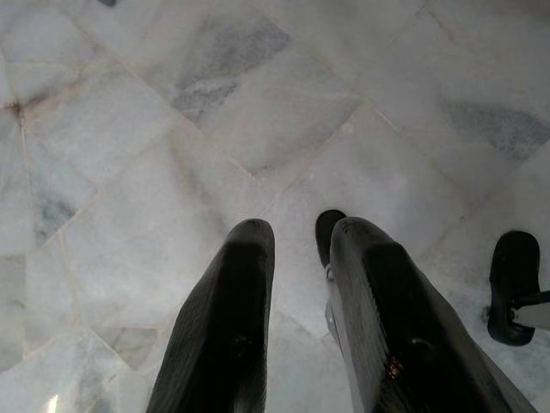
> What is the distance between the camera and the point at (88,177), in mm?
700 millimetres
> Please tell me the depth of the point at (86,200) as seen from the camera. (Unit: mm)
700 millimetres
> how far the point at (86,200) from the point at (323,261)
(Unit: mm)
486 millimetres
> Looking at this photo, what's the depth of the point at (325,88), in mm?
641 millimetres
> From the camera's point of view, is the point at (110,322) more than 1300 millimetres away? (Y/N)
N
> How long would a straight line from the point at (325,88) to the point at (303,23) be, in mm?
130 millimetres
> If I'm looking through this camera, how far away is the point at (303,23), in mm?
648 millimetres
